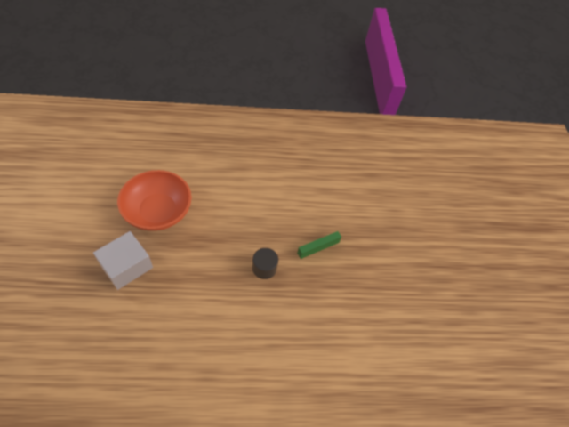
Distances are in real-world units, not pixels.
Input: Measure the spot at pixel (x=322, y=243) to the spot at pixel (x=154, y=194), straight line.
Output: 12 inches
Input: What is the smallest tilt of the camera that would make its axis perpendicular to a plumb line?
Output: 56°
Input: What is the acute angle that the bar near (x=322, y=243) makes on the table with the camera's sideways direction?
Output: 27°
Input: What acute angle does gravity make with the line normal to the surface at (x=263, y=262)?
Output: 0°
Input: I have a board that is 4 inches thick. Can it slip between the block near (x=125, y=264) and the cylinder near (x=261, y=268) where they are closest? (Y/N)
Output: Y
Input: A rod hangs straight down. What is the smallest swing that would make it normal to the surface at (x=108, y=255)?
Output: 0°
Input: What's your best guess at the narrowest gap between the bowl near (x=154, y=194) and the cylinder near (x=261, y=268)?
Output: 5 inches
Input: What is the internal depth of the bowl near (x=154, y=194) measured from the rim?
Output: 1 inch
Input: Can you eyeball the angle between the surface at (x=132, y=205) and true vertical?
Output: 55°
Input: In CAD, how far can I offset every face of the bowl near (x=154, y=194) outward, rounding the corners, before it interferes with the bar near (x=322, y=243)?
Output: 8 inches
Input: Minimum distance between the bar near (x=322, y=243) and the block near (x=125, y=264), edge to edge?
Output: 9 inches
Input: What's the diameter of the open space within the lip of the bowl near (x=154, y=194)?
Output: 4 inches
